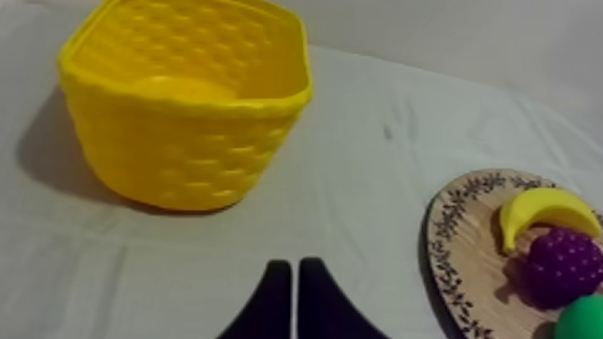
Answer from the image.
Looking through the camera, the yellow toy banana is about 45 cm away.
